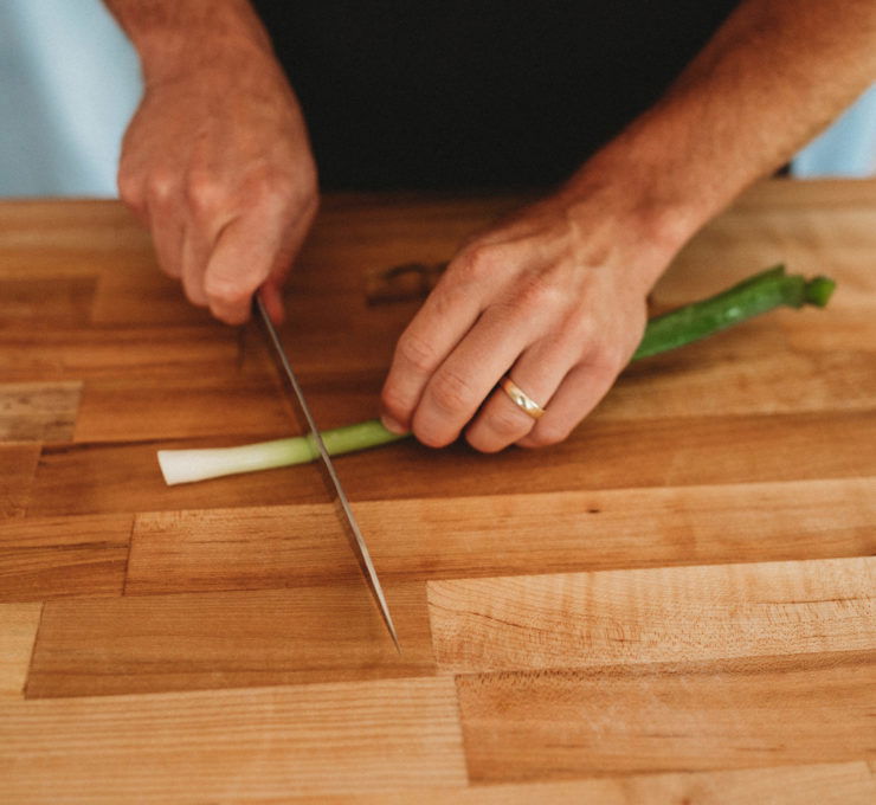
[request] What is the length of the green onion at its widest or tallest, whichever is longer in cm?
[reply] 29.8 centimeters.
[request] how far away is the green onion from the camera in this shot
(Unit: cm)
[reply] 52.2 centimeters.
